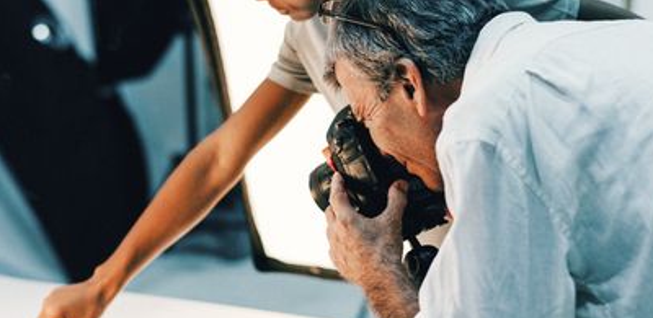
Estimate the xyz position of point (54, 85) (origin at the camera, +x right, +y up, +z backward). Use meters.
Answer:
(-0.67, 0.18, -3.33)

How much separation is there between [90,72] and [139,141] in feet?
0.85

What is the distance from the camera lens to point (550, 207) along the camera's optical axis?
0.96m

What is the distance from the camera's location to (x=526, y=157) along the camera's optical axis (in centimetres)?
96

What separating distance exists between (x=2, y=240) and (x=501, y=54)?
2.34 meters

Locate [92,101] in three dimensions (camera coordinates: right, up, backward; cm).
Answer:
(-60, 15, -343)

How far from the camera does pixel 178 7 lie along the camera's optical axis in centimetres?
390

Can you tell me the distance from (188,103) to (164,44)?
0.68 feet

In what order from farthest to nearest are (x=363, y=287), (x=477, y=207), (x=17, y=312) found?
(x=17, y=312) > (x=363, y=287) > (x=477, y=207)

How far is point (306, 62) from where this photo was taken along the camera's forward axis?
1.56 meters

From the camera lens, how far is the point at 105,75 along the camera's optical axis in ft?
12.4

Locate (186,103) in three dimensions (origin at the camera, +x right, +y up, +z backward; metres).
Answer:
(-0.41, 0.16, -3.94)

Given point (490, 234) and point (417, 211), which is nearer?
point (490, 234)

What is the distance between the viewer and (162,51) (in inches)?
157

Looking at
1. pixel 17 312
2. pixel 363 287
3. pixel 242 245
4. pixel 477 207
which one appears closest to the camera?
pixel 477 207

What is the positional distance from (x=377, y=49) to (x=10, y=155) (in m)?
2.35

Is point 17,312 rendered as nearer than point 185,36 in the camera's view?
Yes

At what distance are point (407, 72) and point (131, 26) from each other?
284 cm

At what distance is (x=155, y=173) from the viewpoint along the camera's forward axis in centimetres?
421

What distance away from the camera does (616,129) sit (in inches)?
38.6

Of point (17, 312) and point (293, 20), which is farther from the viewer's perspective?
point (17, 312)

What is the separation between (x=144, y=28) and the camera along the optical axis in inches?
152

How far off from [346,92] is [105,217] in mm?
2357
